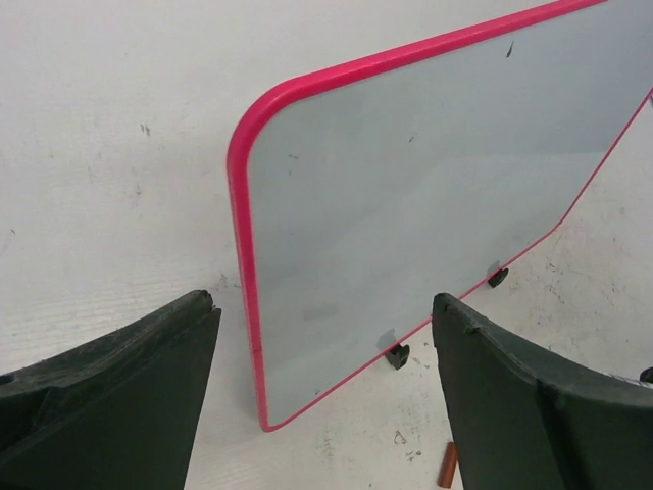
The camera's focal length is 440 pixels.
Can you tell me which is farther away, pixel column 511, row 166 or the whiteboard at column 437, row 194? pixel column 511, row 166
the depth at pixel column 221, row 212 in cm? 40.8 cm
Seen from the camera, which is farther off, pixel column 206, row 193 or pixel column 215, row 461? pixel column 206, row 193
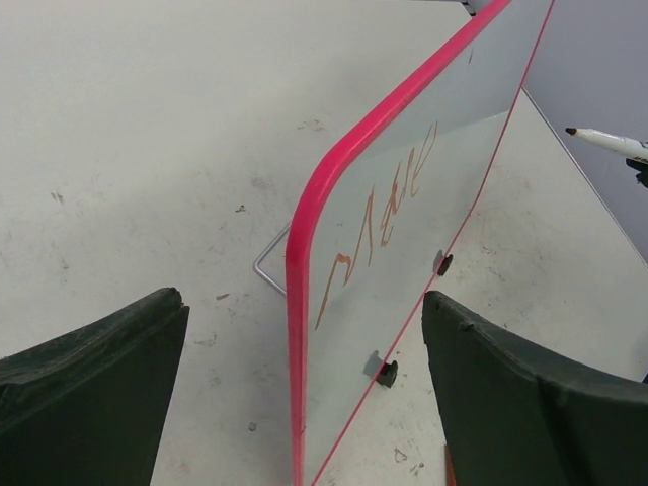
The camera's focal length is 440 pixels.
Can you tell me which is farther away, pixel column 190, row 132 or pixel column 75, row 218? pixel column 190, row 132
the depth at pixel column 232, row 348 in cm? 36.4 cm
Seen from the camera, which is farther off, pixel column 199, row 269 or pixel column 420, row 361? pixel column 420, row 361
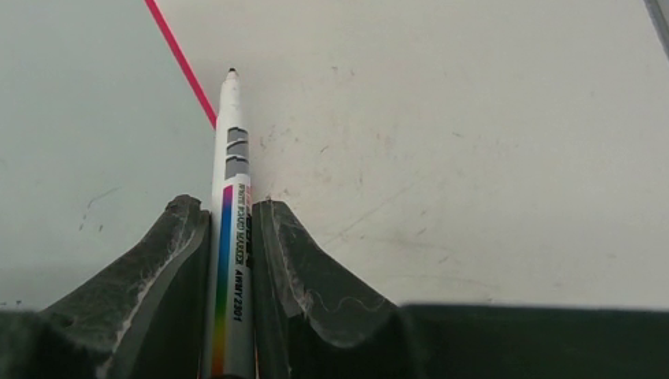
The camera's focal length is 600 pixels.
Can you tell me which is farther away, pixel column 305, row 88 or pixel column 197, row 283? pixel column 305, row 88
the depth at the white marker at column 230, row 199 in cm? 14.3 cm
